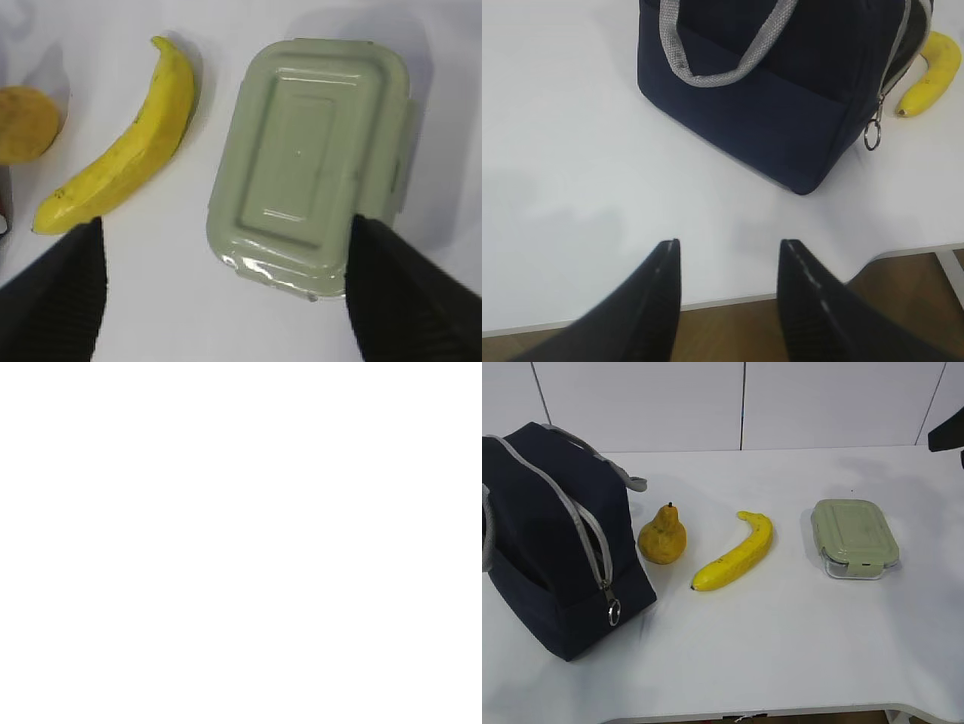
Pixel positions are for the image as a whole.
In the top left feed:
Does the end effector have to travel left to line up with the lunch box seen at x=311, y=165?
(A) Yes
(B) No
(B) No
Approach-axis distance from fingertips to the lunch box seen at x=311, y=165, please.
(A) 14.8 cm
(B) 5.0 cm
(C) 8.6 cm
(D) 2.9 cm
(A) 14.8 cm
